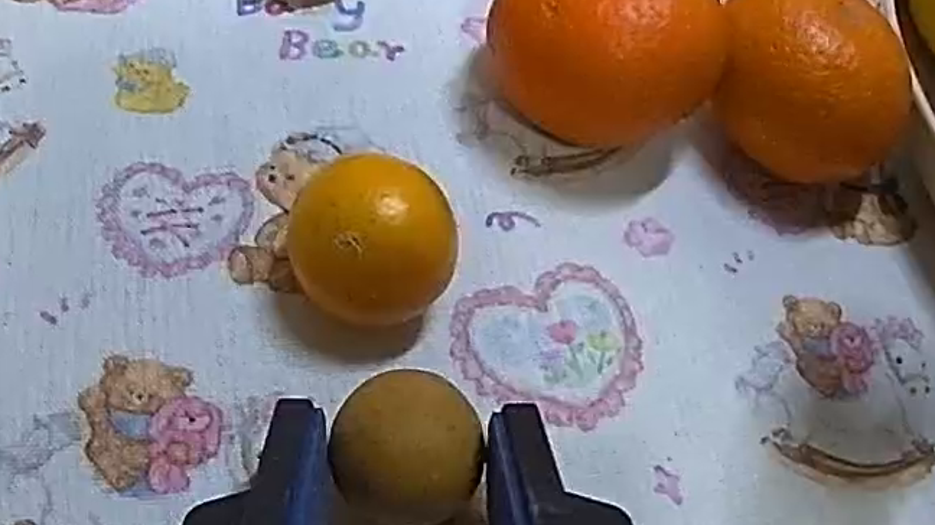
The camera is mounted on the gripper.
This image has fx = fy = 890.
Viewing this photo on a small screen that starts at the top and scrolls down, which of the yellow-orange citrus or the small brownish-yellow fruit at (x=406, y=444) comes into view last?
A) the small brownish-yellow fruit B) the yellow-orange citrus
A) the small brownish-yellow fruit

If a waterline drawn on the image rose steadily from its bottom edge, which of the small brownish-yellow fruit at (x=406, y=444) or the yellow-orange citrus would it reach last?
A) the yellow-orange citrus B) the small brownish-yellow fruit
A) the yellow-orange citrus

